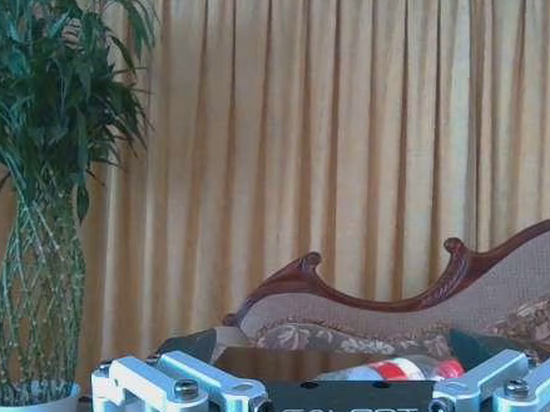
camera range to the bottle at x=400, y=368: 0.5 m
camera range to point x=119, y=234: 2.5 m
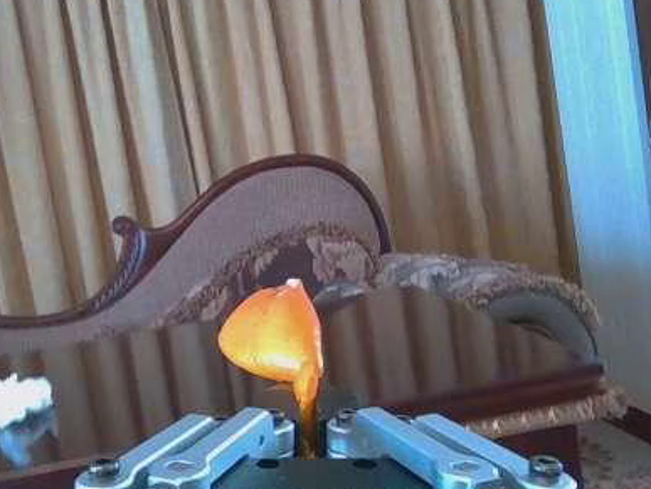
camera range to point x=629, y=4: 1.9 m
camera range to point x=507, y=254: 2.7 m
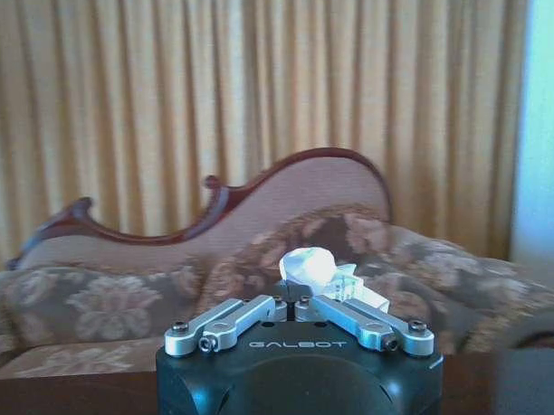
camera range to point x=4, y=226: 2.0 m
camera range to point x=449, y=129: 2.1 m
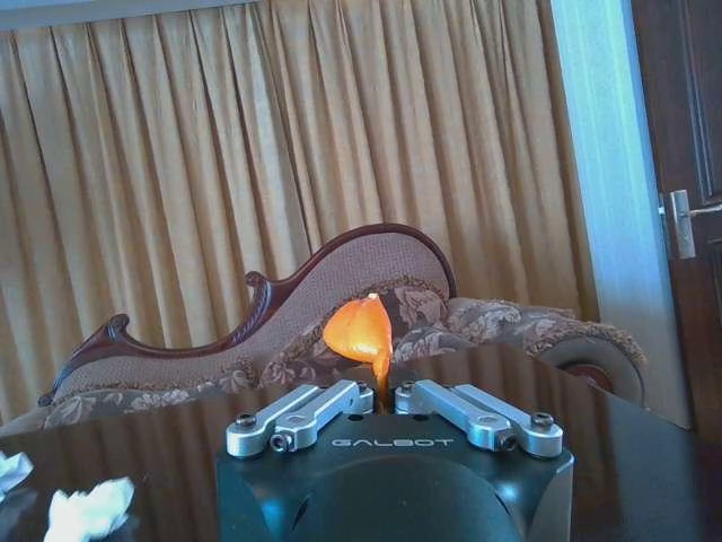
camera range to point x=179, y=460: 0.4 m
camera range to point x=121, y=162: 2.2 m
